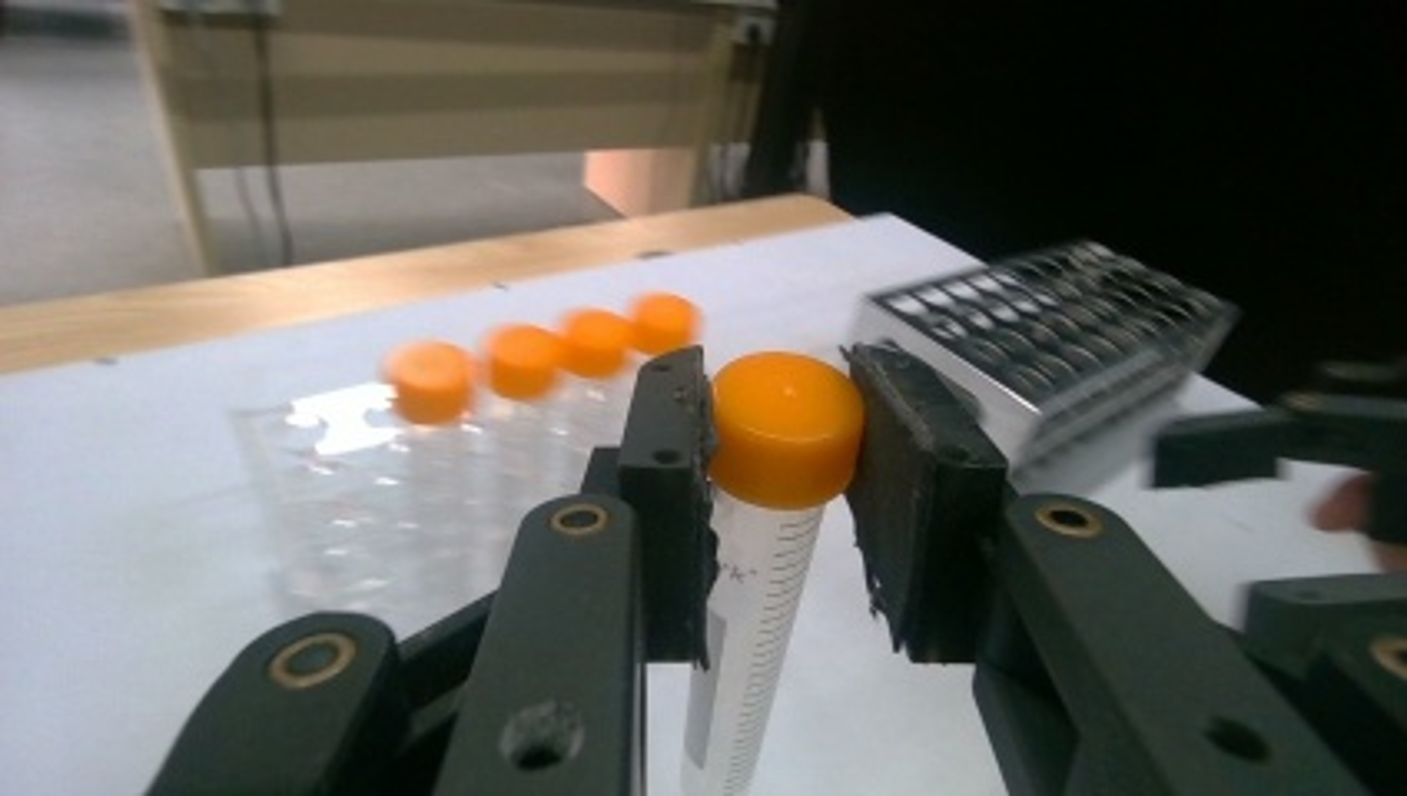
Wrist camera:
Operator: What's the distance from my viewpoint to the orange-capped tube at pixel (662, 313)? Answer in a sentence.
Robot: The depth at the orange-capped tube at pixel (662, 313) is 21.2 cm.
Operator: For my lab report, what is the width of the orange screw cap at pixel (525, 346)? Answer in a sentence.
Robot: The estimated width of the orange screw cap at pixel (525, 346) is 1.7 cm.
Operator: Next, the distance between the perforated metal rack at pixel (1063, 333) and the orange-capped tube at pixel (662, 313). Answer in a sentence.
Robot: The distance from the perforated metal rack at pixel (1063, 333) to the orange-capped tube at pixel (662, 313) is 24.4 cm.
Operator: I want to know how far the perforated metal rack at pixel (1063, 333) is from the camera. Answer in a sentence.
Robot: The perforated metal rack at pixel (1063, 333) appears at a camera distance of 36.0 cm.
